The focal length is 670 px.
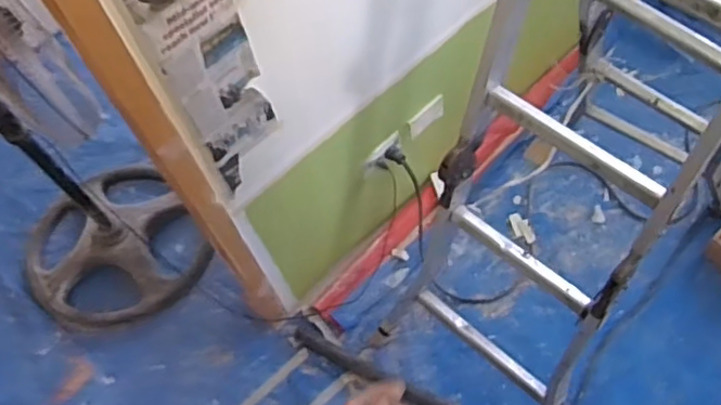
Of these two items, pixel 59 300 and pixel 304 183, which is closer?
pixel 304 183

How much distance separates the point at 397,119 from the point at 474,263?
448 millimetres

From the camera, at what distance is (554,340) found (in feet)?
5.064

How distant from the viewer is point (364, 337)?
1.611m

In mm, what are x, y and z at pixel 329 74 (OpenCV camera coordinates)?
(-52, -235, 1258)

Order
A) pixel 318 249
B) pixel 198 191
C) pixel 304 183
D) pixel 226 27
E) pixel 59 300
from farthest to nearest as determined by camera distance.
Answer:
pixel 59 300 → pixel 318 249 → pixel 304 183 → pixel 198 191 → pixel 226 27

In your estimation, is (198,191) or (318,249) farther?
(318,249)

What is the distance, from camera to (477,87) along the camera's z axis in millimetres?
1035

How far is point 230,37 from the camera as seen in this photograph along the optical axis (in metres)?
1.053

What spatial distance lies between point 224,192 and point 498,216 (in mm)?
828

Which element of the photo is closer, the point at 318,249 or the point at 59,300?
the point at 318,249

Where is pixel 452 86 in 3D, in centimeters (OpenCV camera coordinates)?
(21.8, -27.0, 154.7)

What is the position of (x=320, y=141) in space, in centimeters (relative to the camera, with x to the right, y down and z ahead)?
(-7.4, -12.1, 136.7)

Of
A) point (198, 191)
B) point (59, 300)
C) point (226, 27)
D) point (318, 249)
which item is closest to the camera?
point (226, 27)

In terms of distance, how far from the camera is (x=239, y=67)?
1099mm

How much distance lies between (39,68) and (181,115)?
1.351 feet

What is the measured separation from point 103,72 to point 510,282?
42.12 inches

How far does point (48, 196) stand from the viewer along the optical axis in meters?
2.052

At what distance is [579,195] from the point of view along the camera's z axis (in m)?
1.806

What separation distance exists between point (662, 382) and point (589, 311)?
521 millimetres

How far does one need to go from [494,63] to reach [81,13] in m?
0.553

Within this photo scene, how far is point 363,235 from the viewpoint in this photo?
5.455 feet

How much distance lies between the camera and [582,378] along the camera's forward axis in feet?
4.715
